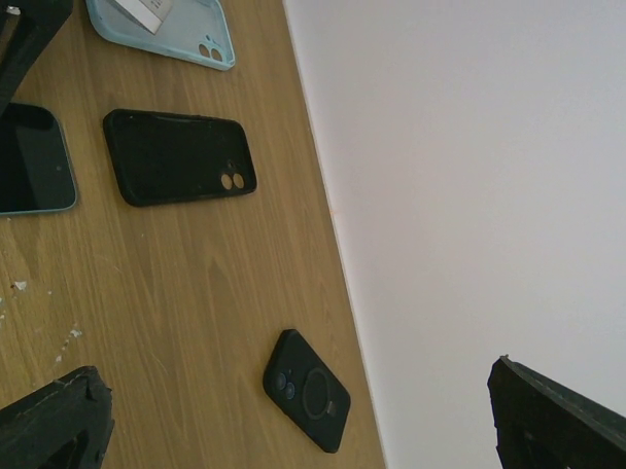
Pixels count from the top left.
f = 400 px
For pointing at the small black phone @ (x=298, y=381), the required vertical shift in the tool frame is down.
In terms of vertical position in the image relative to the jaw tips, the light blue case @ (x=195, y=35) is further up.
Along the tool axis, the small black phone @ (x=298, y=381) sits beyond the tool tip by 24.4cm.
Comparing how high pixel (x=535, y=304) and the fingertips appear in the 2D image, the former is higher.
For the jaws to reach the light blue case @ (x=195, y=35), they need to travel 10.1cm left, 8.6cm up and 36.9cm forward.
